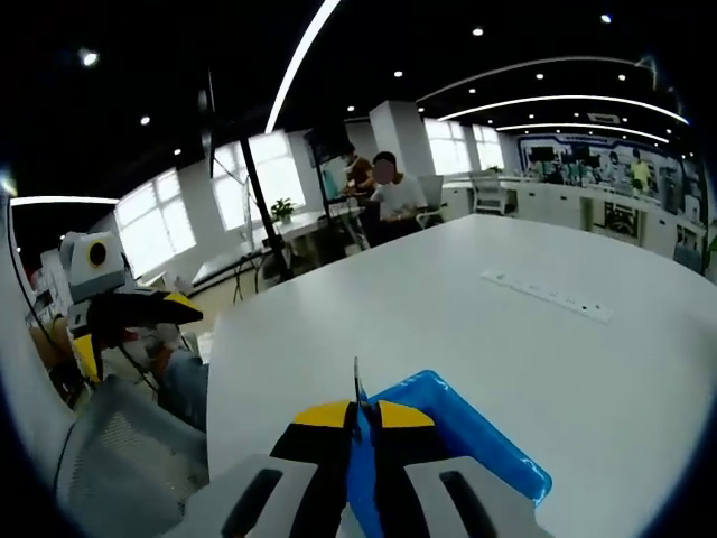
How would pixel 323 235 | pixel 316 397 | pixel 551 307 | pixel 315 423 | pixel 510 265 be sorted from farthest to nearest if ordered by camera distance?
pixel 323 235
pixel 510 265
pixel 551 307
pixel 316 397
pixel 315 423

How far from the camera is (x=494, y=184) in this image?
2.160m

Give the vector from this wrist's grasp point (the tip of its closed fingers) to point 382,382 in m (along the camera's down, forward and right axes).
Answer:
(0.058, 0.152, 0.022)

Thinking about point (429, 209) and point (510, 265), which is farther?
point (429, 209)

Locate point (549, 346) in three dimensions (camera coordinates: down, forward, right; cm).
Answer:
(8.2, 23.9, 25.5)

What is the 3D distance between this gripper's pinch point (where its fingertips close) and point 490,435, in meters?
0.108

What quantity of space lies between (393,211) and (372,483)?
2.144m

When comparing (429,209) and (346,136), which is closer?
(346,136)

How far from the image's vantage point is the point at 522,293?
1.207 ft

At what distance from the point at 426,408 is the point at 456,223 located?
0.878 meters

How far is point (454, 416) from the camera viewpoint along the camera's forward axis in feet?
0.589

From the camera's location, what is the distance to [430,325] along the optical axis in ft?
1.181

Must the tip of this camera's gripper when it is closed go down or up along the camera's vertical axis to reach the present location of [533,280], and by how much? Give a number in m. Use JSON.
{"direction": "up", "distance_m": 0.074}

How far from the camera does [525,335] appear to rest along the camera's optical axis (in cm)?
27.6

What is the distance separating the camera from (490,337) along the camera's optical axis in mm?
297

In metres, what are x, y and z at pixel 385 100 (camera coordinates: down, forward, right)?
(-2.985, 2.915, 0.394)

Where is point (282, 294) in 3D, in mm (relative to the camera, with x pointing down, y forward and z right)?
(21, 624, -214)

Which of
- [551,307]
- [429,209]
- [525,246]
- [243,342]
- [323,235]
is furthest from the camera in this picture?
[323,235]

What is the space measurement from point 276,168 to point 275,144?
19.83 inches

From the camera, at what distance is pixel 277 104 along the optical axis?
227.5cm

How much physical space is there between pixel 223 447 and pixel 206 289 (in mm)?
4565

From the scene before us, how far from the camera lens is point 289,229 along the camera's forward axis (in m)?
2.178

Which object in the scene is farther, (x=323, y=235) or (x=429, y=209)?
(x=323, y=235)

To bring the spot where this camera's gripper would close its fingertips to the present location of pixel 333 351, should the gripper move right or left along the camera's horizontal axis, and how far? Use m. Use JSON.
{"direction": "left", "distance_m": 0.047}

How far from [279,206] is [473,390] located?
3153 millimetres

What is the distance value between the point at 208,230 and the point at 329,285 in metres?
4.065

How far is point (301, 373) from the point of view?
32.3cm
